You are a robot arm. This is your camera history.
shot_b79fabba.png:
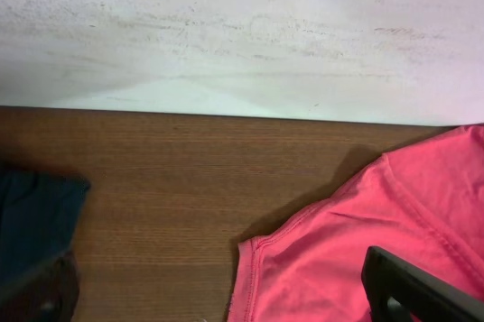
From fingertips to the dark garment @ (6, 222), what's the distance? approximately 196 mm
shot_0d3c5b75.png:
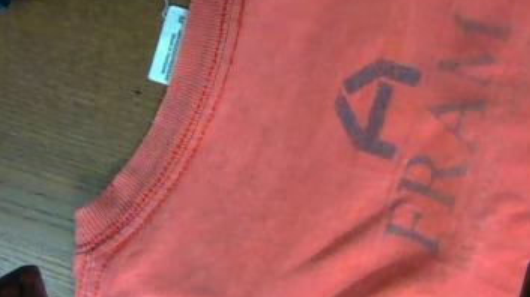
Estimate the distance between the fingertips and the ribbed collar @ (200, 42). approximately 128 mm
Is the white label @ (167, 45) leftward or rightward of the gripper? left
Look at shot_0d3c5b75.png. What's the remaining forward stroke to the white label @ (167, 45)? approximately 125 mm
